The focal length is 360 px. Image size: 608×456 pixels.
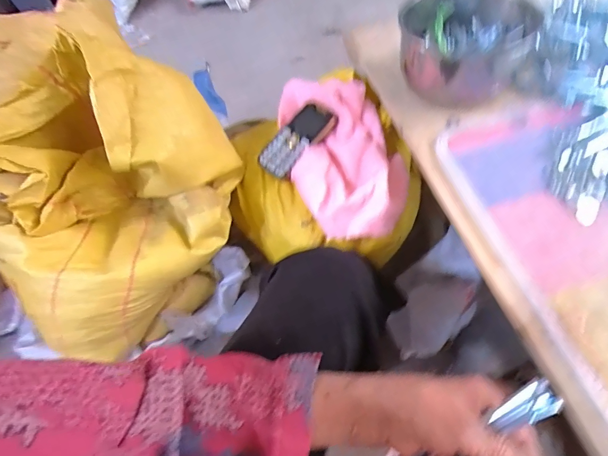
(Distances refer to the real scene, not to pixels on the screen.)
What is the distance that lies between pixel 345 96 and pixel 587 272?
368mm

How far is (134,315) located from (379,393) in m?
0.352

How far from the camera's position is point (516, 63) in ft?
1.353

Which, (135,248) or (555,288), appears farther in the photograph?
(135,248)

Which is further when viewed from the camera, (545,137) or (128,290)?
(128,290)

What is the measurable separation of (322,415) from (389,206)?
0.828ft

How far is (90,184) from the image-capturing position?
49.6cm

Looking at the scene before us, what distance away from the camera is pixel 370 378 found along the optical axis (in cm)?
29.6

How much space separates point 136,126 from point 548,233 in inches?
17.87

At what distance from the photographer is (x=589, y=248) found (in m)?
0.330

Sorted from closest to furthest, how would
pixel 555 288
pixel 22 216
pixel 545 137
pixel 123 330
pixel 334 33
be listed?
pixel 555 288 < pixel 545 137 < pixel 22 216 < pixel 123 330 < pixel 334 33

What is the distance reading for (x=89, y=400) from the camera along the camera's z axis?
272mm

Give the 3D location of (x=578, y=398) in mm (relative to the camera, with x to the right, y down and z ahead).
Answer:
(219, 136, 270)

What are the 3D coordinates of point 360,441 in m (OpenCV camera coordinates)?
(0.046, 0.173, 0.291)

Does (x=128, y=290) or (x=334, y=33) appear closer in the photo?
(x=128, y=290)

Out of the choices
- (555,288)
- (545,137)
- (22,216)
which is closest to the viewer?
(555,288)

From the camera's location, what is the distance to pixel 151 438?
0.303m

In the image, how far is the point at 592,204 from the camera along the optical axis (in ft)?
1.166

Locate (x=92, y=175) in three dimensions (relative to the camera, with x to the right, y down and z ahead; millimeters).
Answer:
(-266, -67, 489)

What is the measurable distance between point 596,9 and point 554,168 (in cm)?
34.5

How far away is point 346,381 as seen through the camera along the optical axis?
0.981ft

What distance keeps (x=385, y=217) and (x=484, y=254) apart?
0.137 m

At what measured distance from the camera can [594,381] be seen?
0.273m
